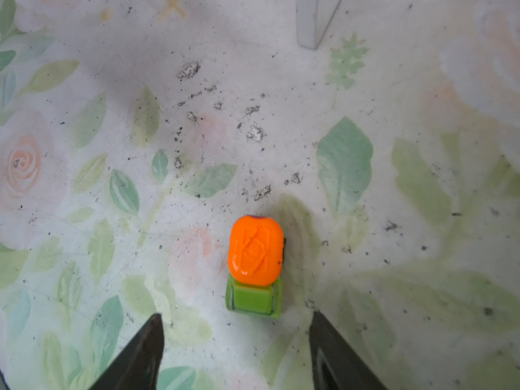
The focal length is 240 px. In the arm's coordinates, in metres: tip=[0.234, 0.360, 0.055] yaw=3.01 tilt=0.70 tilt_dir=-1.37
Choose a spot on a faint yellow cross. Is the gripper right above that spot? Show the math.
Faint yellow cross: at (171, 1)
Going straight down, the gripper lands at: (242, 315)
Gap right in the picture ≈ -0.062 m
Gap up in the picture ≈ 0.207 m
Picture right, in the arm's axes = (cos(yaw), sin(yaw)) = (cos(3.01), sin(3.01)) = (-0.991, 0.131)
Picture up, in the arm's axes = (-sin(yaw), cos(yaw)) = (-0.131, -0.991)
Move = gap right × picture right + gap up × picture up = -0.062 × (-0.991, 0.131) + 0.207 × (-0.131, -0.991) = (0.034, -0.213) m
Target = tip + move = (0.234, 0.360) + (0.034, -0.213) = (0.268, 0.147) m
Distance to move = √(0.034² + (-0.213)²) = 0.216 m
Lined up (within 0.02 m)? 0.216 ≥ 0.02, so no
